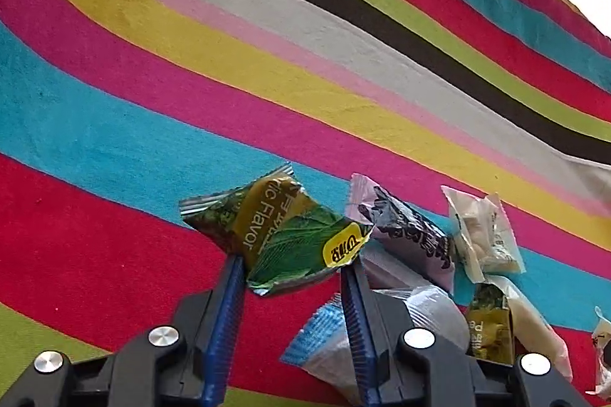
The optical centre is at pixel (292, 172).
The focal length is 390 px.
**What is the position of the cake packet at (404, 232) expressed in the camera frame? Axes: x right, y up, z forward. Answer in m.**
0.056, -0.033, 0.194

